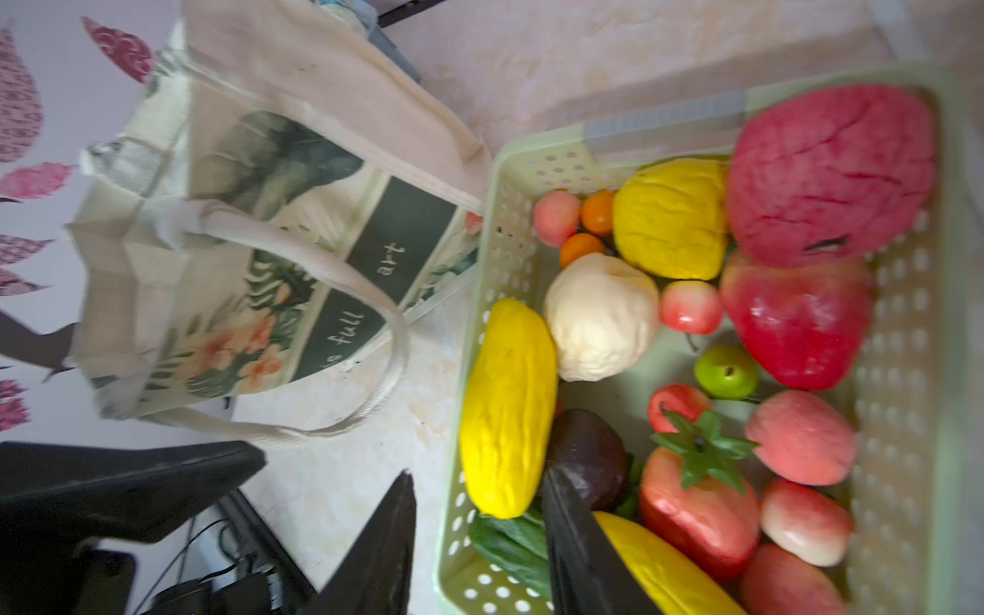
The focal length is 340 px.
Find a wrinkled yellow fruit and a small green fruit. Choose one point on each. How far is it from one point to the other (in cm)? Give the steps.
Wrinkled yellow fruit: pixel (671, 223), depth ≈ 19.4 cm
Small green fruit: pixel (725, 370), depth ≈ 19.8 cm
Difference across the image ≈ 8.6 cm
Depth difference = 19.8 − 19.4 = 0.4 cm
Distance = √(difference across the image² + depth difference²) = √(8.6² + 0.4²) = 8.6 cm
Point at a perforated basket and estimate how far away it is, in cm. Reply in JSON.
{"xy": [681, 126], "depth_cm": 18.3}
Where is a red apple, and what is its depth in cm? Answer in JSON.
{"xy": [801, 312], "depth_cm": 16.8}
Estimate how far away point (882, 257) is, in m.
0.161
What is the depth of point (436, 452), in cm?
34.3
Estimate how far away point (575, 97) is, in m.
0.312
